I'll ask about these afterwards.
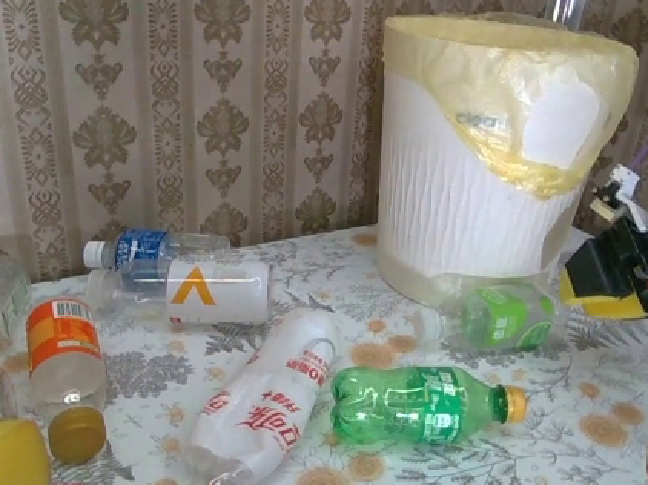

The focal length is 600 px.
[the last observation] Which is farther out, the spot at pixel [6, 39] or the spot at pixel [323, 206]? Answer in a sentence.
The spot at pixel [323, 206] is further.
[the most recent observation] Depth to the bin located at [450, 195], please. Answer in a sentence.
I'd estimate 0.616 m.
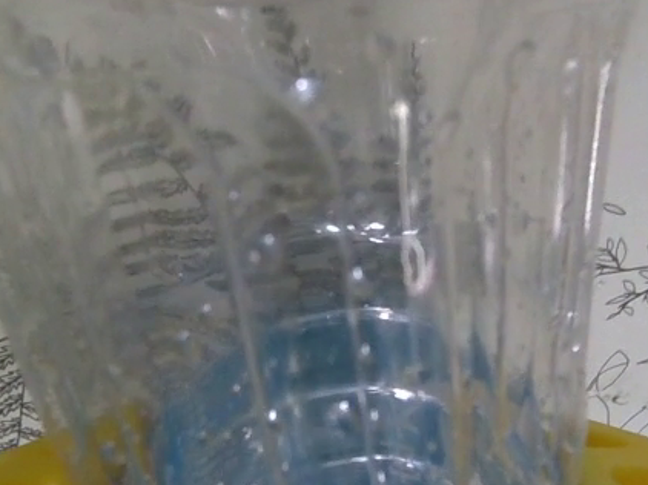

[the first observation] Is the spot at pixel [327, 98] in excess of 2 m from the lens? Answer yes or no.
no
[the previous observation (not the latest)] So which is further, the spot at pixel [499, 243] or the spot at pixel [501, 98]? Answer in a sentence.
It would be the spot at pixel [499, 243].
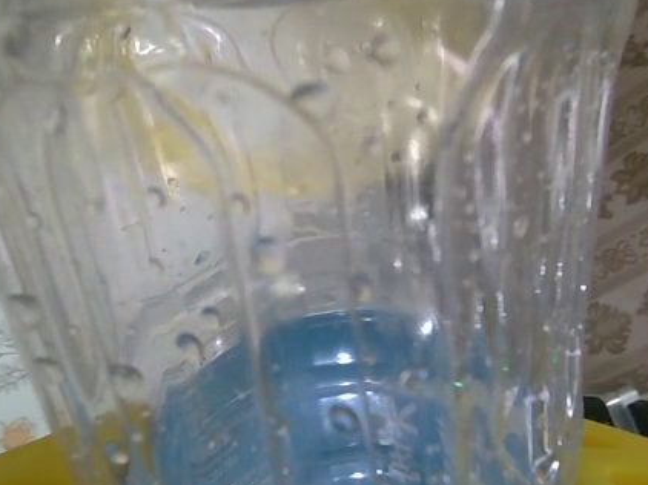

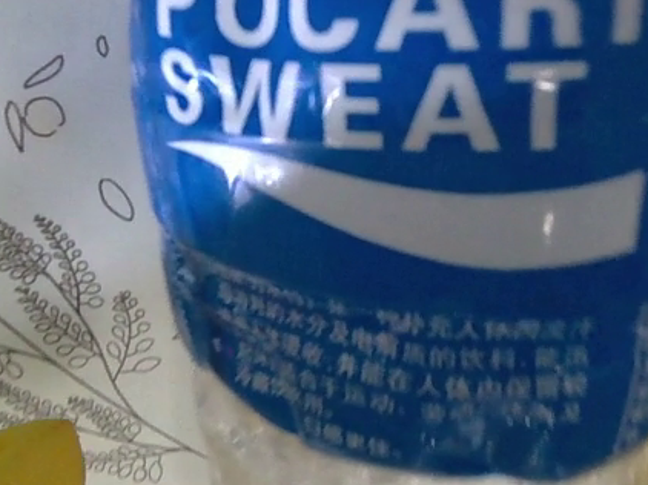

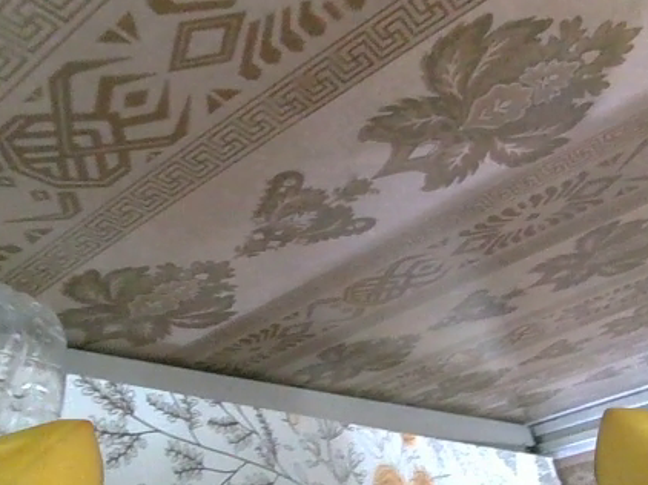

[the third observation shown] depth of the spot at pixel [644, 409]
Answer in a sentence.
It's about 0.346 m away.
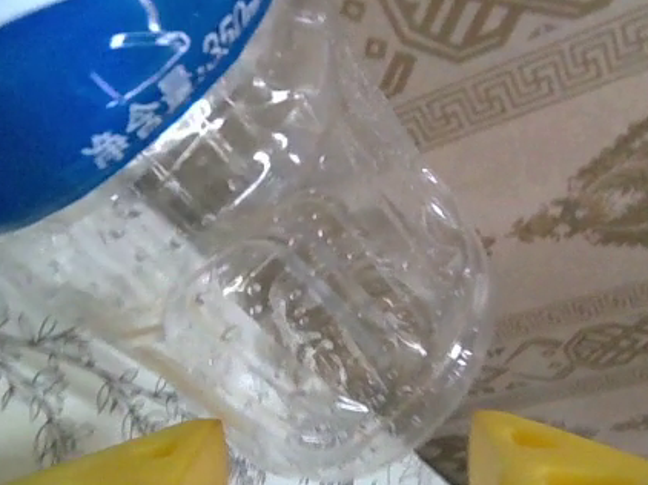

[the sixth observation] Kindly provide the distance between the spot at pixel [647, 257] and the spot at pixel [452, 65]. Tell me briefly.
Close to 0.085 m.
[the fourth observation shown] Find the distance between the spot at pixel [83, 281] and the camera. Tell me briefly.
0.102 m, roughly.
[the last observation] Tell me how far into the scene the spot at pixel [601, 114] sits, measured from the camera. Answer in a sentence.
The spot at pixel [601, 114] sits about 0.124 m away.
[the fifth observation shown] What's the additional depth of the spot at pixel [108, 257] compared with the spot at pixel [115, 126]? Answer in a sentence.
I'd say 0.047 m.
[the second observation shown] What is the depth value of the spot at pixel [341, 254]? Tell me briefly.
Roughly 0.108 m.
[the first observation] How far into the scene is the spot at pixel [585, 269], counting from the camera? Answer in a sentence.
It's roughly 0.565 m from the lens.
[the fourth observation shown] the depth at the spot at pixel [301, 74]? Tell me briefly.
0.057 m.
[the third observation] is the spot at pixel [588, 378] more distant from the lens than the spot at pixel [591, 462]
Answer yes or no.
yes
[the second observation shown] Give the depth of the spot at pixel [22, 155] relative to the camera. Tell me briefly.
0.093 m, roughly.
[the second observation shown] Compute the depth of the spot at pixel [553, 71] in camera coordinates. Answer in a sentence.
The depth is 0.102 m.
